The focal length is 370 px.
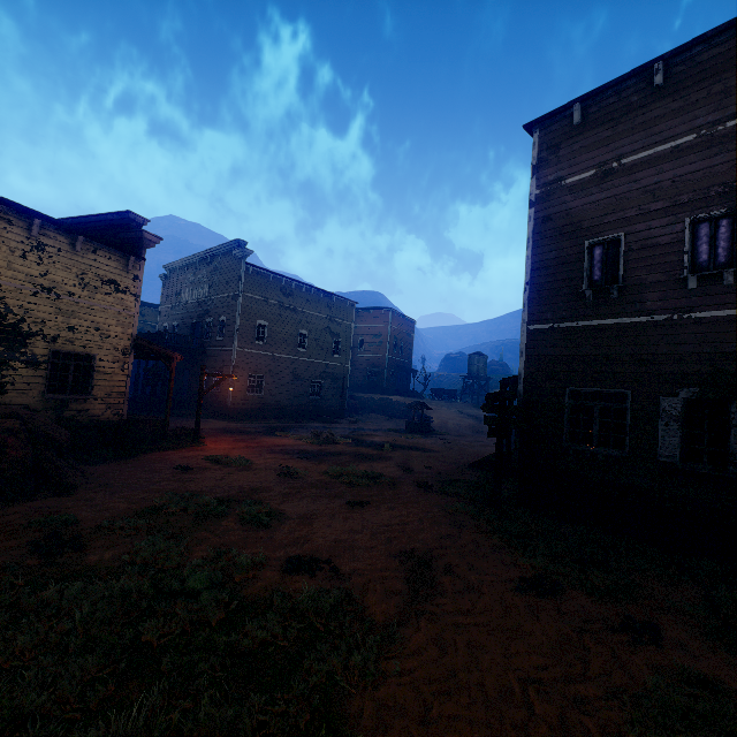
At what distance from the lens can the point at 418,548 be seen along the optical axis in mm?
6824

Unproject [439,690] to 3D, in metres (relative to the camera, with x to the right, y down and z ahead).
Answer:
(0.69, 3.15, 3.60)

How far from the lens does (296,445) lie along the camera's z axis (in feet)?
57.6

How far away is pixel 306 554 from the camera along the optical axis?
21.0 feet

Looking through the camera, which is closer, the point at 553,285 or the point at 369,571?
the point at 369,571

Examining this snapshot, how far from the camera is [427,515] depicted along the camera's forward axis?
862 cm

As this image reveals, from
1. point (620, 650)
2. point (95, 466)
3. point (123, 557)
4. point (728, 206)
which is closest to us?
point (620, 650)

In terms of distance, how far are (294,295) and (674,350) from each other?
25805mm

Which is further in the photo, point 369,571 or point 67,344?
point 67,344

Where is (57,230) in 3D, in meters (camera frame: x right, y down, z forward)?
(-9.62, -4.25, 11.38)

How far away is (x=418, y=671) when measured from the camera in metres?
3.80

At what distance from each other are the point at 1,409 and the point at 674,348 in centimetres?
1564

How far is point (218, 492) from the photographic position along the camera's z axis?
9.43 metres

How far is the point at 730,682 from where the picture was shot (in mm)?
3932

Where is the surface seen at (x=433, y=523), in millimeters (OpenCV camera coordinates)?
(1432, 3408, 8109)

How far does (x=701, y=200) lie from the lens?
312 inches

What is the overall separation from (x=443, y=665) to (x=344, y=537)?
3.54m

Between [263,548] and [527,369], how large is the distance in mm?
8141

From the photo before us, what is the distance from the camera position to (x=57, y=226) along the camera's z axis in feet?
36.7

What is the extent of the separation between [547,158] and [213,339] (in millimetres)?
24462

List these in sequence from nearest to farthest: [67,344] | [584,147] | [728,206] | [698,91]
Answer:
[728,206], [698,91], [584,147], [67,344]

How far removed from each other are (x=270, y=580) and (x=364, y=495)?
16.6 feet

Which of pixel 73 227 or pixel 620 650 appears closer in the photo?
pixel 620 650
